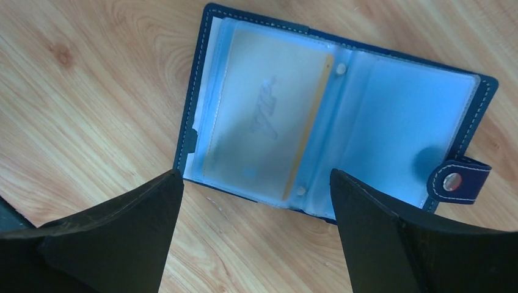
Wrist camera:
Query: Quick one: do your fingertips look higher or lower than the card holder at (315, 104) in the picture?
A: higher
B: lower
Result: B
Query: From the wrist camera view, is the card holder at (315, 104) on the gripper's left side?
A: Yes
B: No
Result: B
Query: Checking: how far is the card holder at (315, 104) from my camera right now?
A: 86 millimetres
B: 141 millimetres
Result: B
